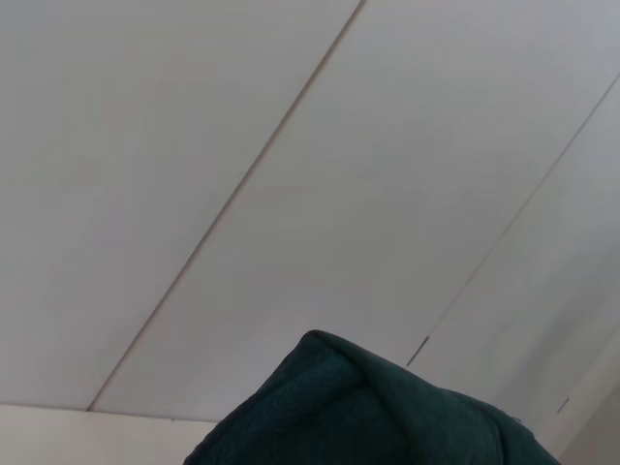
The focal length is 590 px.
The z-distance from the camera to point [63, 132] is 30.4 cm.
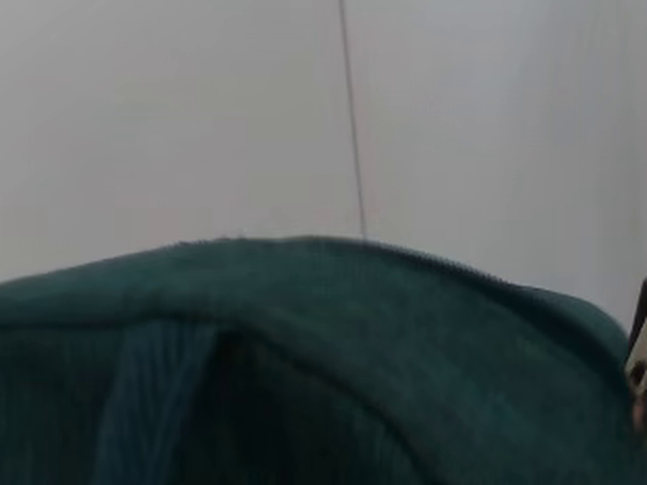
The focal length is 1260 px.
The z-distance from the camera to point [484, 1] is 87.6 cm.
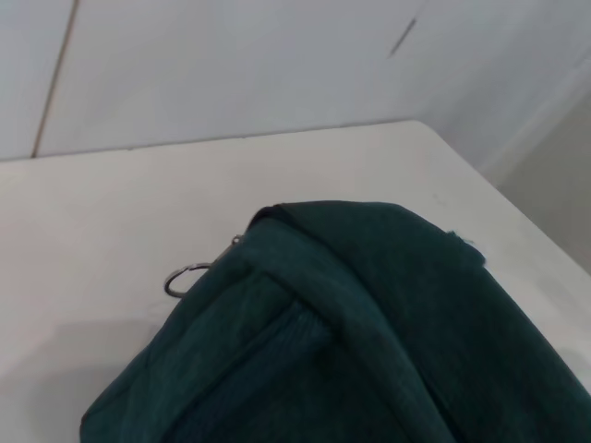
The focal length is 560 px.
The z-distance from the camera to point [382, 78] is 67.5 cm.
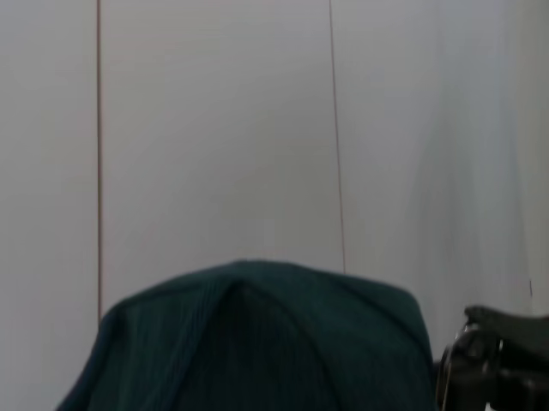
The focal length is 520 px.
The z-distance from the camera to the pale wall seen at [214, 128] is 61.1 cm.
